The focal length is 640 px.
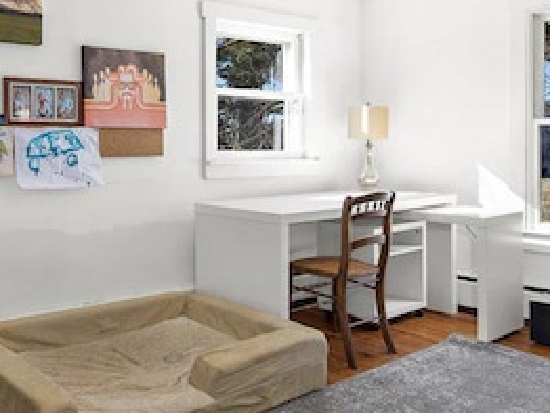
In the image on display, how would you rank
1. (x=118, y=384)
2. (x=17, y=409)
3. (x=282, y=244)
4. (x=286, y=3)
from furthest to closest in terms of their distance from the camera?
1. (x=286, y=3)
2. (x=282, y=244)
3. (x=118, y=384)
4. (x=17, y=409)

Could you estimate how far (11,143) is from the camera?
10.2ft

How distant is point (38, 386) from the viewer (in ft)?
7.46

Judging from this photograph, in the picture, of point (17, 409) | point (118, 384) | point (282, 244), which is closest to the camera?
point (17, 409)

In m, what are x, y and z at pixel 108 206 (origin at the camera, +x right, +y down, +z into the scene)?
(-0.97, 0.00, 3.56)

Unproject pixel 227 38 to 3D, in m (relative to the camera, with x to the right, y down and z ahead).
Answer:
(-0.34, -1.15, 4.29)

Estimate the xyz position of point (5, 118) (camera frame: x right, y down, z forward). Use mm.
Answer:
(-1386, -451, 3077)

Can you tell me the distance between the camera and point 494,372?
3.48m

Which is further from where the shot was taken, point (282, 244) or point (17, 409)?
point (282, 244)

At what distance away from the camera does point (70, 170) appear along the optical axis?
11.0 feet

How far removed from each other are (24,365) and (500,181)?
130 inches

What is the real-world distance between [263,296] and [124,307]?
77 cm

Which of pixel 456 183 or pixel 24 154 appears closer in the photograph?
pixel 24 154

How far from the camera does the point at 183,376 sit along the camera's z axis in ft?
9.95

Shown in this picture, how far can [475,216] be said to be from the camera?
153 inches

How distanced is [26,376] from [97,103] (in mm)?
1644

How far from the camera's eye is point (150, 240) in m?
3.79

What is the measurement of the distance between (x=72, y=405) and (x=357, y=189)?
3243 mm

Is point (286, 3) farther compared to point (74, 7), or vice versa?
point (286, 3)

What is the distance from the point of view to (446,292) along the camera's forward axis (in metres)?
4.60

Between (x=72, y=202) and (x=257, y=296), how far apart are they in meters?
1.15

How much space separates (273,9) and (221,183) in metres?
1.31

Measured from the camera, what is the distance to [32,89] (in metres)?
3.16
